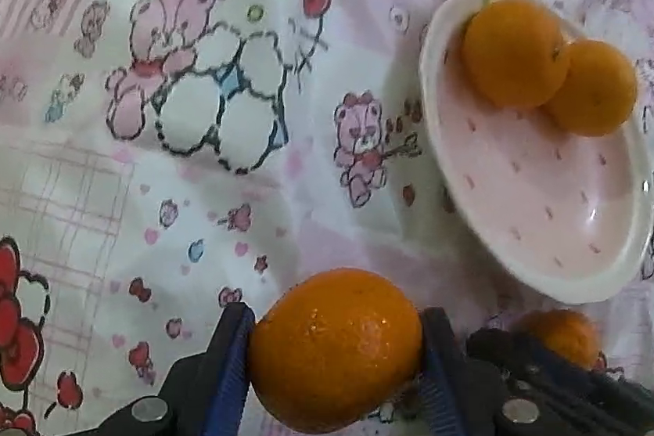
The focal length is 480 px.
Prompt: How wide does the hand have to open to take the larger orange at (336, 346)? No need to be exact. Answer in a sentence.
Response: Measured across, the larger orange at (336, 346) comes to 42 millimeters.

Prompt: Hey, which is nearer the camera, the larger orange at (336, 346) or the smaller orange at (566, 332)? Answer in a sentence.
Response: When the larger orange at (336, 346) and the smaller orange at (566, 332) are compared by distance to the camera, the closer is the larger orange.

